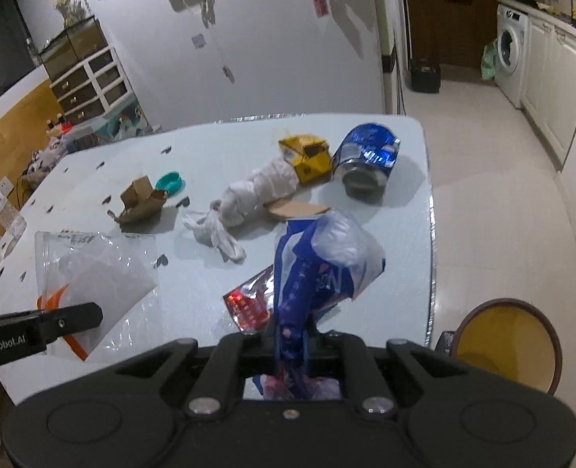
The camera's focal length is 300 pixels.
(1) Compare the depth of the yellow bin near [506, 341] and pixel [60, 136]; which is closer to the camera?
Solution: yellow bin near [506, 341]
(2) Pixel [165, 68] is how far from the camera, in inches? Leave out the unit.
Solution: 42.7
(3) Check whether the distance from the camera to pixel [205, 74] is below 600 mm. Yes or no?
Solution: no
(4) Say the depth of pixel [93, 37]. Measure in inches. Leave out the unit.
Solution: 35.8
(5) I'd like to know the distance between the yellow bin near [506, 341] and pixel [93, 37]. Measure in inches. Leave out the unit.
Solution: 72.9
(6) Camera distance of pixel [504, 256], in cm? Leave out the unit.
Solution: 102.5
